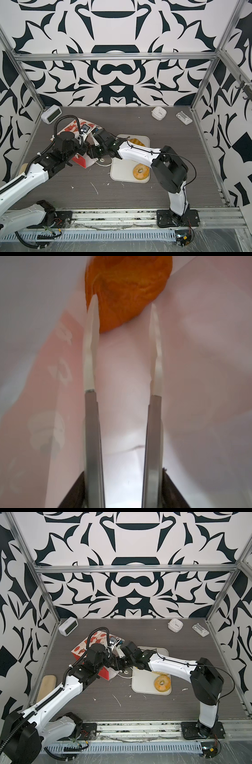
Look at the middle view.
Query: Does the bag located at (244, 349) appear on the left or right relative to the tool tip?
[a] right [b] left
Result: [a] right
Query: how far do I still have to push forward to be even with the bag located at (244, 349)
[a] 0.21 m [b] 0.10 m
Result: [b] 0.10 m
